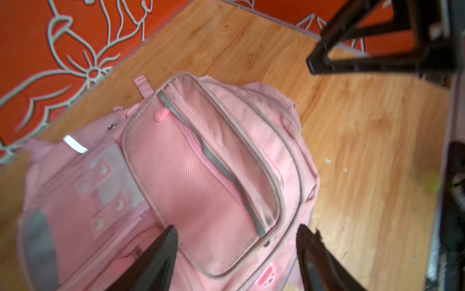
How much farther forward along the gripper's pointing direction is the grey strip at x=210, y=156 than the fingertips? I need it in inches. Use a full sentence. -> For the fingertips to be even with the grey strip at x=210, y=156, the arm must advance 4.3 inches.
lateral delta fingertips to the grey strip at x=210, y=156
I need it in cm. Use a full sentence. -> In the left-right direction, the grey strip at x=210, y=156 is displaced from the claw by 2.9 centimetres to the left.
